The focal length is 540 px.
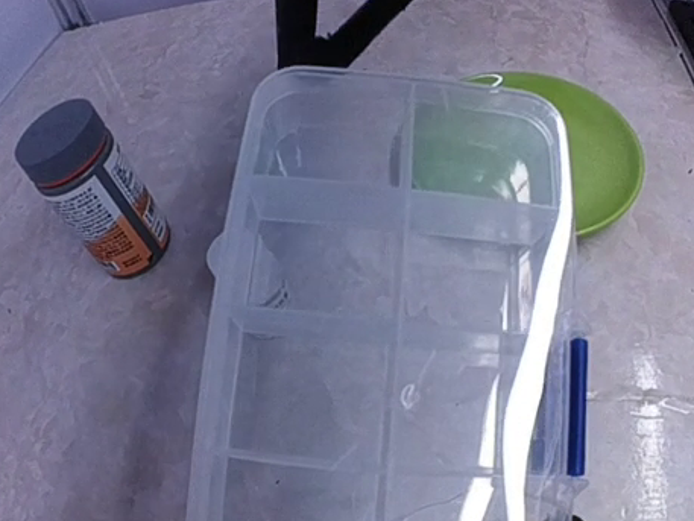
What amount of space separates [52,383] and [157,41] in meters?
0.381

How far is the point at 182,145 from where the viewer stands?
15.54 inches

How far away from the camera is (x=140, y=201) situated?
0.981 ft

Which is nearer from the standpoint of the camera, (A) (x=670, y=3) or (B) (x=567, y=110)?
(B) (x=567, y=110)

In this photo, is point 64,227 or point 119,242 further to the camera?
point 64,227

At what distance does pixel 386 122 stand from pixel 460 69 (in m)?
0.319

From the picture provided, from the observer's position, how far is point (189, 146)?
0.392 meters

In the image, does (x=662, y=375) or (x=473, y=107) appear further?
(x=662, y=375)

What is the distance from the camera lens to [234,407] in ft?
0.296

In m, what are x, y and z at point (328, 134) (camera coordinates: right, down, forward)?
(-0.004, -0.026, 0.109)

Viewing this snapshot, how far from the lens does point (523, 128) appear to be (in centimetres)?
11.0

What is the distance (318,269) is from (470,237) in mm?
30

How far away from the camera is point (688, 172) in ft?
0.984

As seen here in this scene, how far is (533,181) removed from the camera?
10.8cm

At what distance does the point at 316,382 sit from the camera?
0.092 m

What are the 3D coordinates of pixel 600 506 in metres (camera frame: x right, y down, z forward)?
(0.112, 0.108, 0.201)

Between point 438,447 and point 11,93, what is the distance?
654mm

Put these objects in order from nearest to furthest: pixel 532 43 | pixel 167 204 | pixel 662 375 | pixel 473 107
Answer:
1. pixel 473 107
2. pixel 662 375
3. pixel 167 204
4. pixel 532 43

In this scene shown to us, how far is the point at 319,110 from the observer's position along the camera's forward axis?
10.7 cm

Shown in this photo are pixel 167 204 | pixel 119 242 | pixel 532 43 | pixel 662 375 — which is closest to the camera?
pixel 662 375

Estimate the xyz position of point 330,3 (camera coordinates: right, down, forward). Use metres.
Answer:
(-0.018, -0.254, 0.491)

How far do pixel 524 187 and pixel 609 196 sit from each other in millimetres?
215

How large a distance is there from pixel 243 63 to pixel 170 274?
22.5 cm
